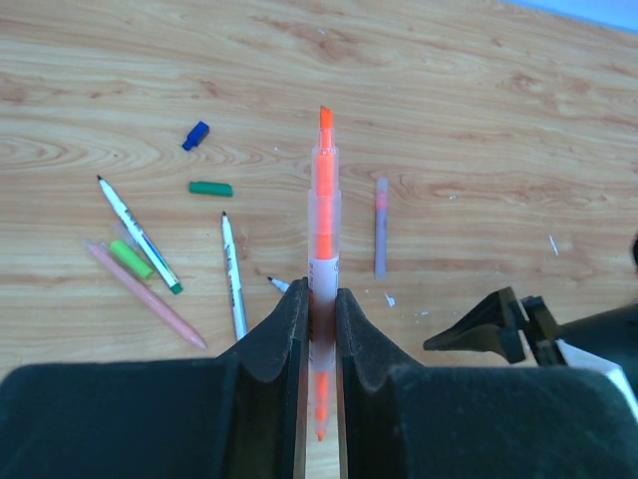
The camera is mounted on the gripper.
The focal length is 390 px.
### Please report the distance between the lens and the surface at (x=578, y=53).
(1) 642 mm (2) 77 mm (3) 156 mm (4) 316 mm
(1) 642 mm

### Let me know the depth of the surface at (x=137, y=208).
(1) 222 mm (2) 370 mm
(2) 370 mm

### distance camera the surface at (x=490, y=339)
(1) 117 mm (2) 253 mm
(2) 253 mm

### Please identify which of the surface at (x=527, y=144) and the surface at (x=98, y=151) is nearest the camera.
(1) the surface at (x=527, y=144) (2) the surface at (x=98, y=151)
(2) the surface at (x=98, y=151)

### Quick one: the surface at (x=320, y=383) or the surface at (x=142, y=174), which is farther out from the camera?
(1) the surface at (x=142, y=174) (2) the surface at (x=320, y=383)
(1) the surface at (x=142, y=174)

